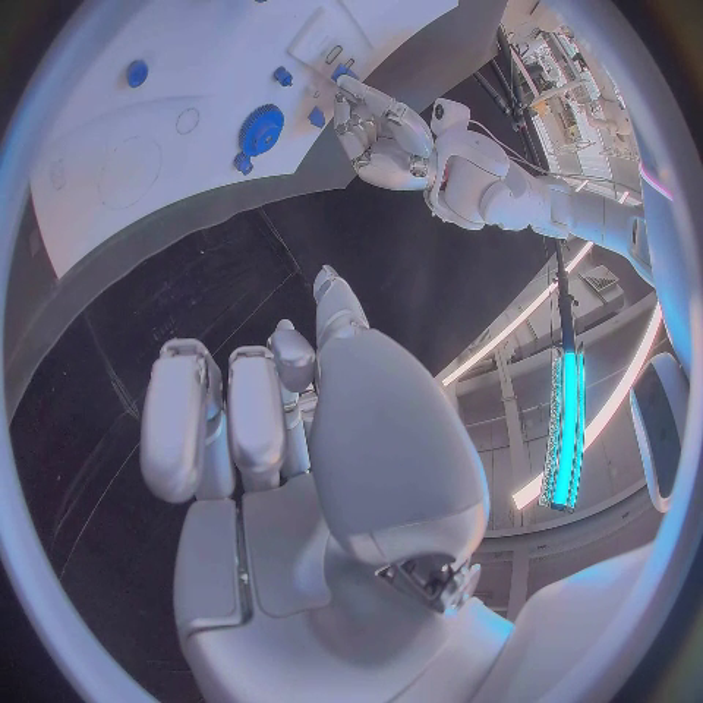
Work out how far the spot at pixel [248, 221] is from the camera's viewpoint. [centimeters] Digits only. 67.5
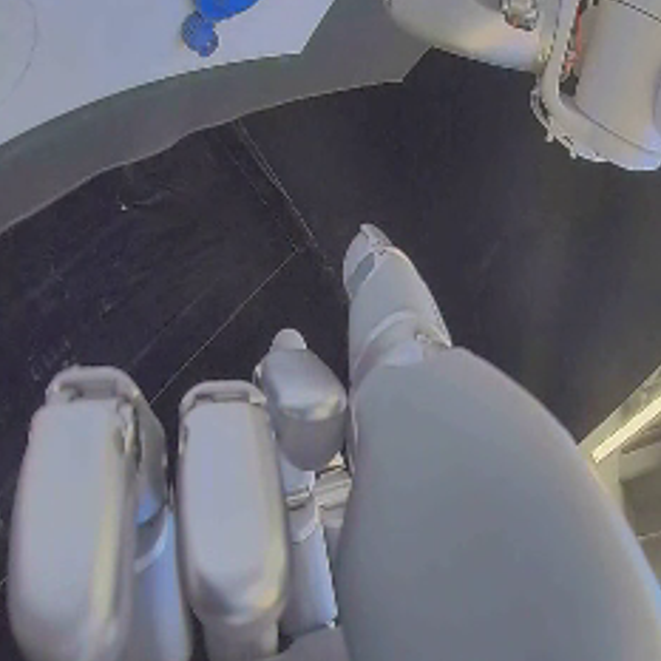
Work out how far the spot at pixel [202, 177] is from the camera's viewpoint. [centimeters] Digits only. 78.6
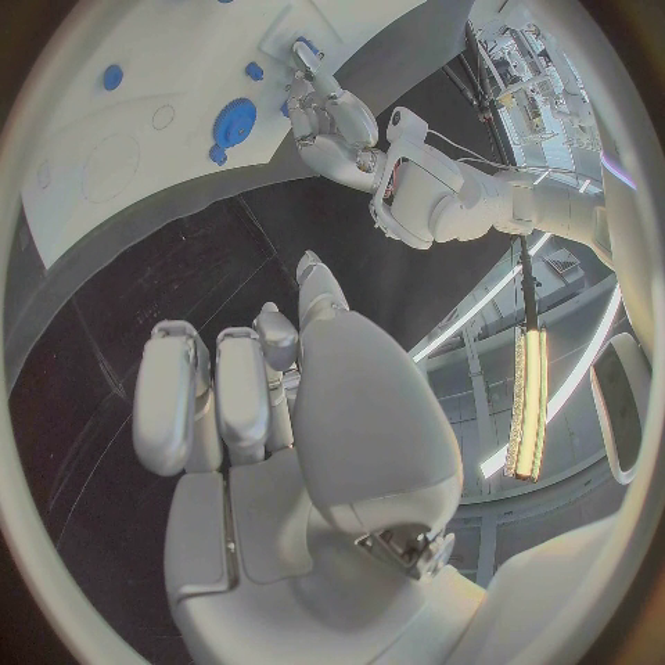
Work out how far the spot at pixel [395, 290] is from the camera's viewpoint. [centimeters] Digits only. 116.3
